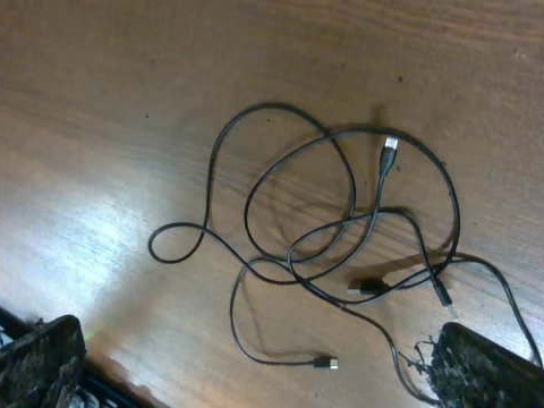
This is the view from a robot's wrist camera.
Operator: I need to know: is pixel (264, 258) nearer the camera than pixel (23, 274) is?
[a] No
[b] Yes
Robot: [b] Yes
Operator: how much deeper in the frame is pixel (57, 254) than pixel (348, 330)
[a] 87 mm
[b] 55 mm
[c] 35 mm
[d] 137 mm
Robot: [d] 137 mm
Operator: Between pixel (394, 365) and pixel (105, 108), which is nearer the lens?
[a] pixel (394, 365)
[b] pixel (105, 108)
Robot: [a] pixel (394, 365)
Operator: How far away does pixel (17, 266) sit from the point where this was shot?
[a] 518 mm
[b] 924 mm
Robot: [a] 518 mm
Operator: Now find how far pixel (348, 330) is from pixel (394, 365).
[a] 101 mm
[b] 49 mm
Robot: [b] 49 mm
Operator: If I drew a straight line from pixel (264, 258) to pixel (57, 254), how long would it be?
[a] 195 mm
[b] 125 mm
[c] 303 mm
Robot: [c] 303 mm
